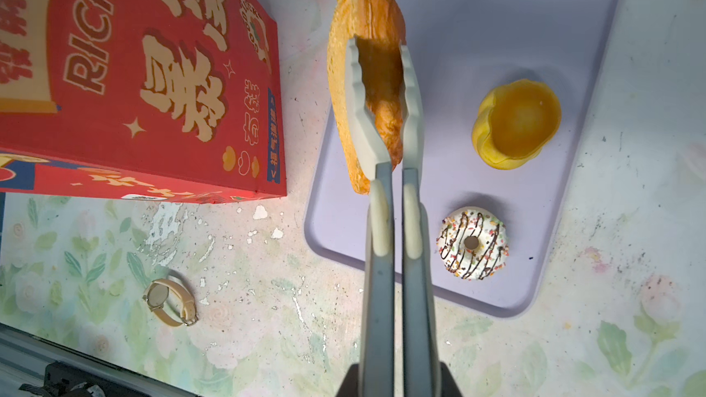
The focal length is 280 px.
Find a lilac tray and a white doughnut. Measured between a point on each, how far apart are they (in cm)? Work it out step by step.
Lilac tray: pixel (504, 21), depth ≈ 29.7 cm
White doughnut: pixel (474, 261), depth ≈ 27.4 cm
Offset across the image ≈ 24.0 cm
Depth offset = 29.7 − 27.4 = 2.3 cm
Distance = √(offset across the image² + depth offset²) = √(24.0² + 2.3²) = 24.1 cm
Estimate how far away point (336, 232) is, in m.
0.338
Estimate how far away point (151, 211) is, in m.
0.398
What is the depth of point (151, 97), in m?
0.187
